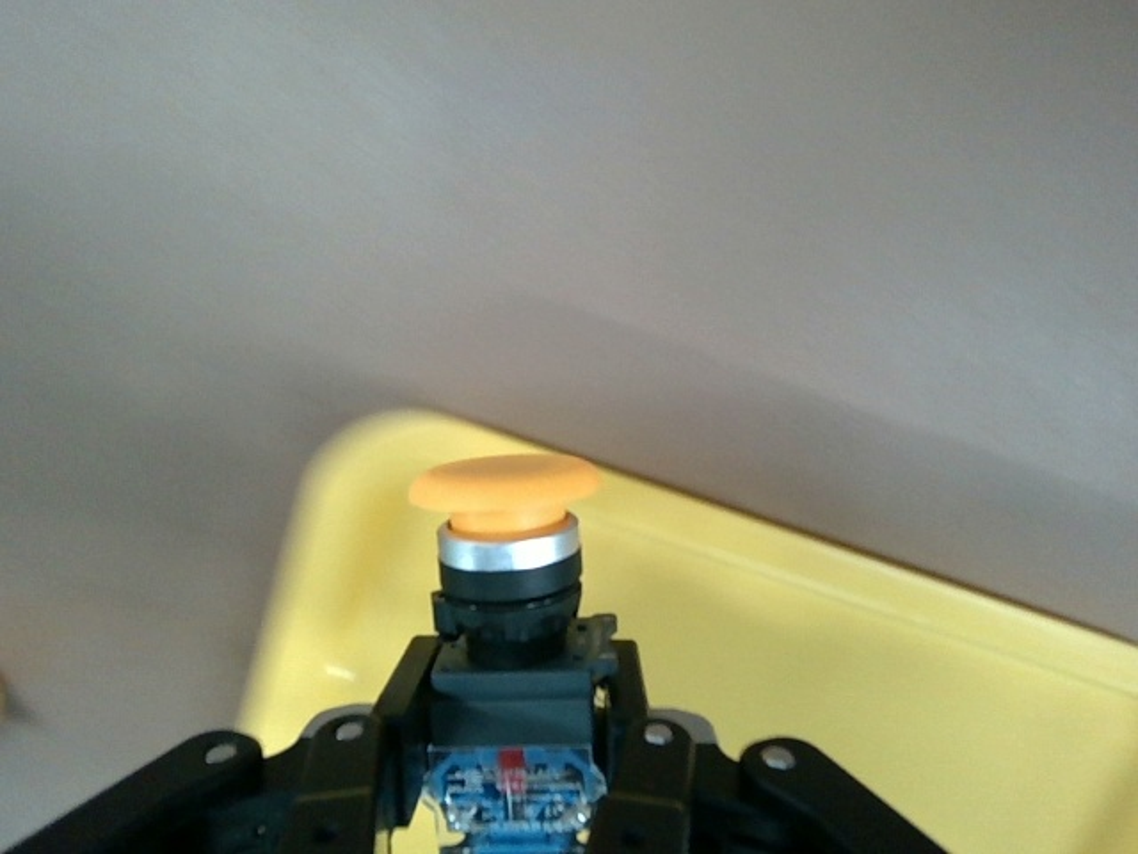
1. The yellow-capped button stays where it is. Does the yellow tray @ <985, 712> need to be moved left or right to reach it?
left
2. Relative to where the yellow-capped button is, is the yellow tray @ <985, 712> closer to the lens or farther from it?
farther
3. Picture-wise, does getting the yellow tray @ <985, 712> to the yellow-capped button require moving it down or up?
up
